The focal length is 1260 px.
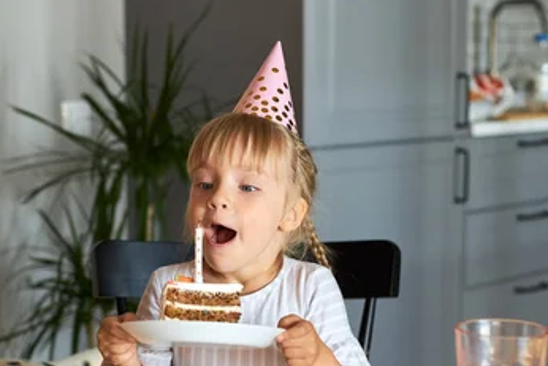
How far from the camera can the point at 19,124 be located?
3429mm

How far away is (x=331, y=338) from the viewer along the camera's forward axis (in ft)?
5.75

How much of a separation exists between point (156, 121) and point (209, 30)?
0.38m

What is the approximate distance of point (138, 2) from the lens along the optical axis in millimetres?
3613

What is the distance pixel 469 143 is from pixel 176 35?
37.1 inches

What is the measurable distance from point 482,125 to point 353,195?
22.6 inches

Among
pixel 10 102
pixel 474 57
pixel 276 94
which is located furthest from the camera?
pixel 474 57

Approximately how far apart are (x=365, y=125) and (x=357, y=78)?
0.13 meters

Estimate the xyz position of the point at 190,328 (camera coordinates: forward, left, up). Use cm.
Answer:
(136, 9, -16)

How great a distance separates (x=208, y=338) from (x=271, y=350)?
0.37 metres

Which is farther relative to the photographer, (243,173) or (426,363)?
(426,363)

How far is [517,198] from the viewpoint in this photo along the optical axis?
398 cm

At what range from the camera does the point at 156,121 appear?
3.23m

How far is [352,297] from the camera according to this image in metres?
1.98

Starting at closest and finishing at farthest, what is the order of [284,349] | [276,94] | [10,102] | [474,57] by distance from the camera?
[284,349] < [276,94] < [10,102] < [474,57]

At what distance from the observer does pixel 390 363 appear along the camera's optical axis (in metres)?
3.63

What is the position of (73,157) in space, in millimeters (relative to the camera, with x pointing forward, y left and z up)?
(3466, 553, 70)

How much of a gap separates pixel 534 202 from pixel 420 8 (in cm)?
82

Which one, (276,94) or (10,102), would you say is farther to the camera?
(10,102)

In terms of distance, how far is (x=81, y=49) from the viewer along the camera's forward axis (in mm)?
3546

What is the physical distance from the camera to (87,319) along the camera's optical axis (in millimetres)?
3258

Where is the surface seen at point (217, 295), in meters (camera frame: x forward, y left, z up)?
(1.56, 0.07, -0.14)

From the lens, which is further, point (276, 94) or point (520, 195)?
point (520, 195)
